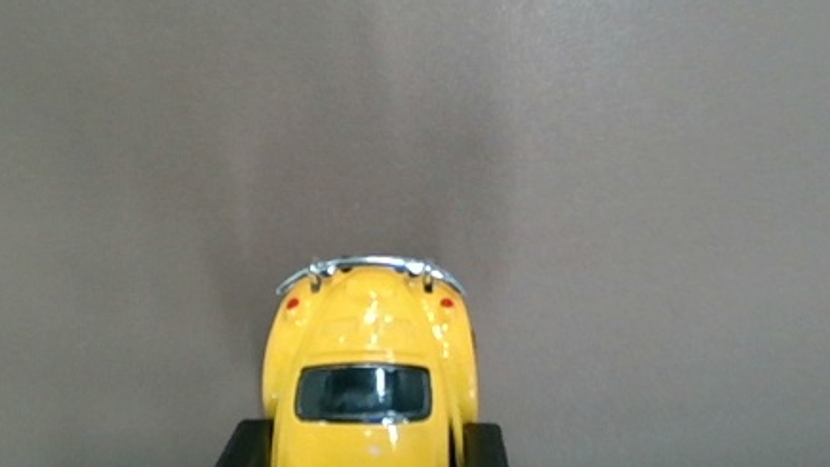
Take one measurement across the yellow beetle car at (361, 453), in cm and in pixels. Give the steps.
Real span ~ 3.7 cm
Opposite edges: (271, 453), (461, 453)
Span in the image = 461 - 271 = 190 px
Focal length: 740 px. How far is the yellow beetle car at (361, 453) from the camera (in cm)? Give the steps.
Depth = focal length * real span / span in the image = 740 * 3.7 / 190 = 14.4 cm
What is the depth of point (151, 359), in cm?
19.7
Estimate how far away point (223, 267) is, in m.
0.20
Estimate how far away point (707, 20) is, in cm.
19.1
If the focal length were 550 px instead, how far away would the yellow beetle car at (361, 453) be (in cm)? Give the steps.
Depth = focal length * real span / span in the image = 550 * 3.7 / 190 = 10.7 cm
